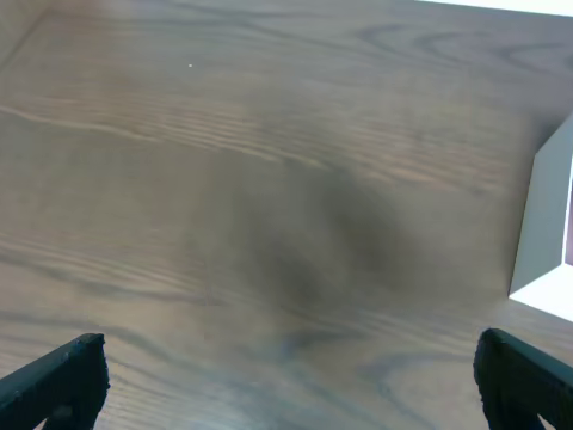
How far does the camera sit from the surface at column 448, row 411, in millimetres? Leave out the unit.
342
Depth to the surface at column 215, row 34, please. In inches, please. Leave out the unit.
22.9
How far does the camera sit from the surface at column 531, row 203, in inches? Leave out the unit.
16.3
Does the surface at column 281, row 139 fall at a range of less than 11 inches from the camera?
No
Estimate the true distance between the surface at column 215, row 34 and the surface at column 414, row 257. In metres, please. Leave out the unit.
0.435
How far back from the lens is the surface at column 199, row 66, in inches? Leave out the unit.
21.7
